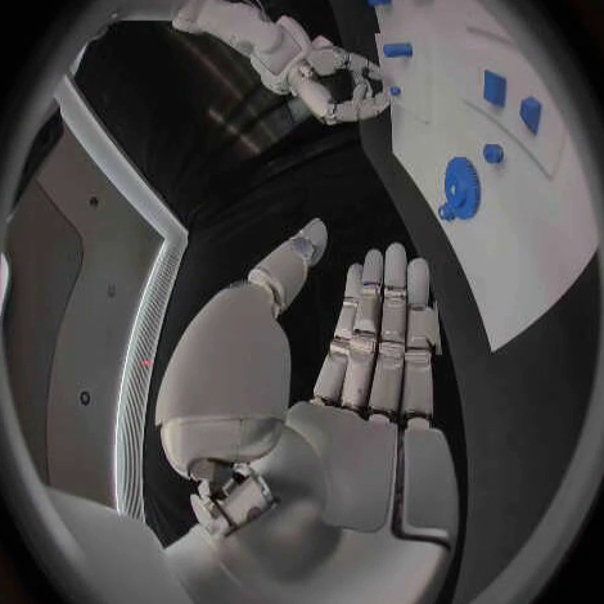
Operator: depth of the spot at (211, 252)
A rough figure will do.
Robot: ~120cm
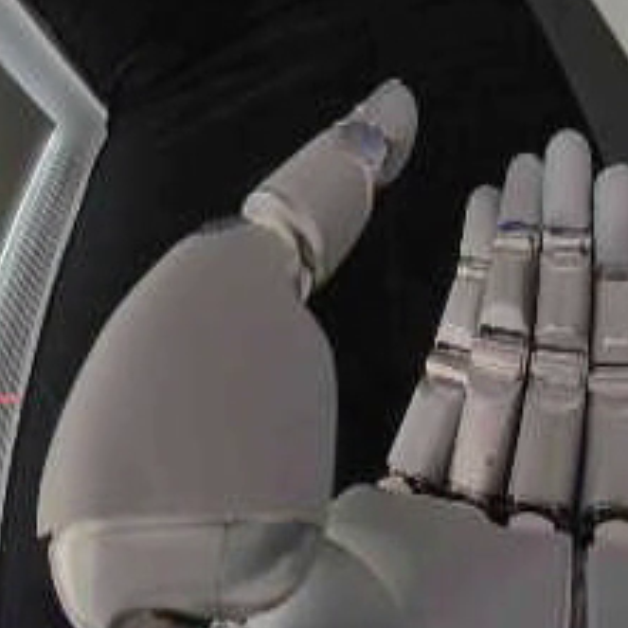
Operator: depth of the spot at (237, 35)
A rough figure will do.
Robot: ~130cm
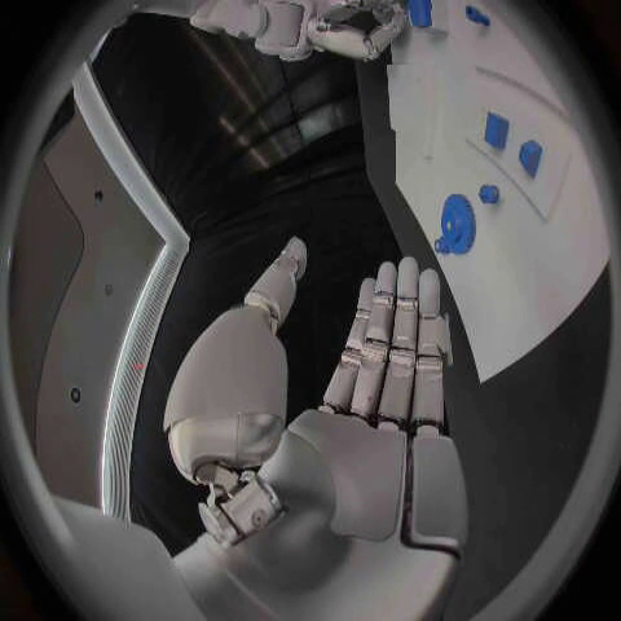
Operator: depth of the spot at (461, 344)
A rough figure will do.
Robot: ~20cm
